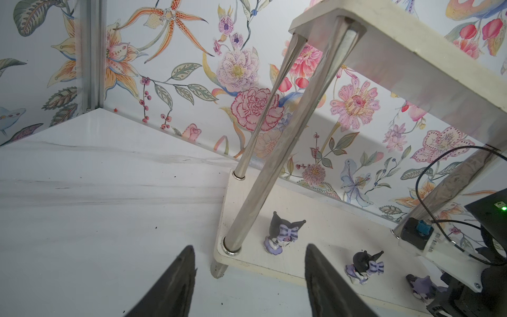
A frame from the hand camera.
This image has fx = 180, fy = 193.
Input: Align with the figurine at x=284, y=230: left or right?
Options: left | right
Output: right
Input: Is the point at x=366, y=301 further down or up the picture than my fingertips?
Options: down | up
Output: down
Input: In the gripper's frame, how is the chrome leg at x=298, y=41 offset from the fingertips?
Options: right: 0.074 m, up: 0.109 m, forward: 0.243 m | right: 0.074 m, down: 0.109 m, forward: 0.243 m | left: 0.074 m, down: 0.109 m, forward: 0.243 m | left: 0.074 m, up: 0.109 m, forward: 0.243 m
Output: right: 0.074 m, up: 0.109 m, forward: 0.243 m
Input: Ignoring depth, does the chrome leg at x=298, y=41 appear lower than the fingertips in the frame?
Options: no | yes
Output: no
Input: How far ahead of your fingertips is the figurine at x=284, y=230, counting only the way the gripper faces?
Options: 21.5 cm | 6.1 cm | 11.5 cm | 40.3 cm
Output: 11.5 cm
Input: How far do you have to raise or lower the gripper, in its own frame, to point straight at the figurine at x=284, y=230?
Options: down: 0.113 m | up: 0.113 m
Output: down: 0.113 m
